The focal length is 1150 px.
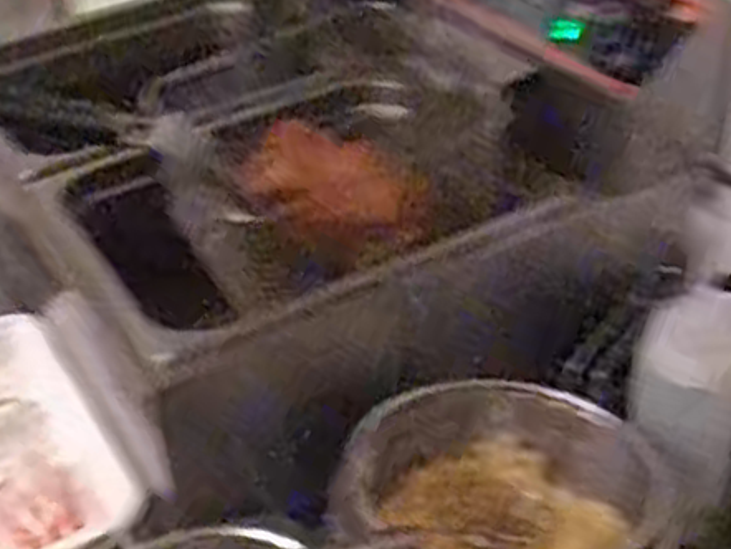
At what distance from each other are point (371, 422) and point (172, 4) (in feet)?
1.74

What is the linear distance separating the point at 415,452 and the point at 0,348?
39.6cm

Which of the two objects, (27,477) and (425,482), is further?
(27,477)

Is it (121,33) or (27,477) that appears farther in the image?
(121,33)

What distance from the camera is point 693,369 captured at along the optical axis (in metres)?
0.70

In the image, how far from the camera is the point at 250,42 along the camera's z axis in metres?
1.08

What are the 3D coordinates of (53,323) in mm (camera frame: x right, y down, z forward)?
(-241, 38, 883)

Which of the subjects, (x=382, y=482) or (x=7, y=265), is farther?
(x=7, y=265)

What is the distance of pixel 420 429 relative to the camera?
72.0 cm

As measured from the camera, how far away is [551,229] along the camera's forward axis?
0.78 meters

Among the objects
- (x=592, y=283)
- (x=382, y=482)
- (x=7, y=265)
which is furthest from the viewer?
(x=7, y=265)

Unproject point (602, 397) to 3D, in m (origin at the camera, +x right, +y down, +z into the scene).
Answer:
(0.149, 0.077, 0.729)

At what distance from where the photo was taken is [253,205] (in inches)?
30.28

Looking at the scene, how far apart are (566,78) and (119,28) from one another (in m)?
0.44

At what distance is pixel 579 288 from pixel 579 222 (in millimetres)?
46

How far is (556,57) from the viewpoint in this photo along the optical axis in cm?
82.2

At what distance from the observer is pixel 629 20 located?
79.2 centimetres

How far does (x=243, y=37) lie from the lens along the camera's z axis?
1082 millimetres

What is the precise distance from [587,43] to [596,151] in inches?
2.96

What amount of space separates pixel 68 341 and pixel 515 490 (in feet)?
1.15

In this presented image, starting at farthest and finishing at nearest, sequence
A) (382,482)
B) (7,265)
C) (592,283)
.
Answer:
1. (7,265)
2. (592,283)
3. (382,482)

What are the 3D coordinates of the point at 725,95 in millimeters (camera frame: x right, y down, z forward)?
(247, -123, 814)

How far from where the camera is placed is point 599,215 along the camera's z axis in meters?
0.79
